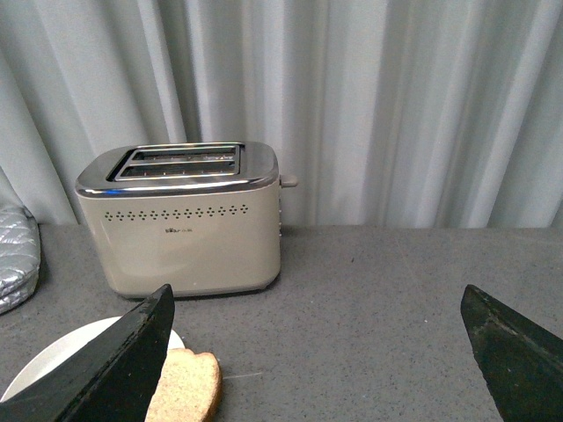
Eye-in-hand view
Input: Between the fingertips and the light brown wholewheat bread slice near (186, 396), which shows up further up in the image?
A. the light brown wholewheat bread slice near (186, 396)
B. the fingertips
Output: B
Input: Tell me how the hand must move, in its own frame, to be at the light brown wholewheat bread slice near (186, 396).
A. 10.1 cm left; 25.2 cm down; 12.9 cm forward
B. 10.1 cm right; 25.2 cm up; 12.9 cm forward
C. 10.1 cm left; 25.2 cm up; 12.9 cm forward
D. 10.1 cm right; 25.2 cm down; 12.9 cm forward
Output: A
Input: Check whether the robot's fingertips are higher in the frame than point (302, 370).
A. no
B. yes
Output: B
